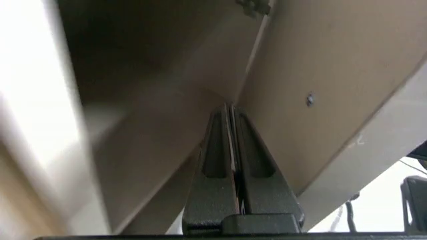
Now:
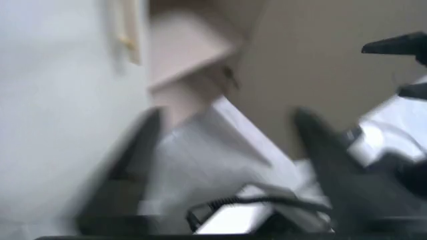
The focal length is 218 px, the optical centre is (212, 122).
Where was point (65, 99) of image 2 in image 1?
out of view
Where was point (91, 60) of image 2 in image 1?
out of view
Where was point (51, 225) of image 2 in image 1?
out of view
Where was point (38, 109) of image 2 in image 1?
out of view
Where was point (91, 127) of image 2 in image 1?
out of view
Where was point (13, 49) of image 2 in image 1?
out of view
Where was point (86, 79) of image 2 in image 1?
out of view
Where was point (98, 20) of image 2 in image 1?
out of view
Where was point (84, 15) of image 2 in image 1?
out of view
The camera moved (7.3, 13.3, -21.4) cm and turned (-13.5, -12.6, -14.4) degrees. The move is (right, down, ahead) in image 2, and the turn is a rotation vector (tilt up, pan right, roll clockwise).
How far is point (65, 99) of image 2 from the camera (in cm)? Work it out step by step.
Same point in image 1: out of view, so can't triangulate
Depth by eye ≈ 35.3 cm
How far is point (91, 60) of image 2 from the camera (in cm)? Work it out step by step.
Same point in image 1: out of view, so can't triangulate
Depth by eye ≈ 33.2 cm
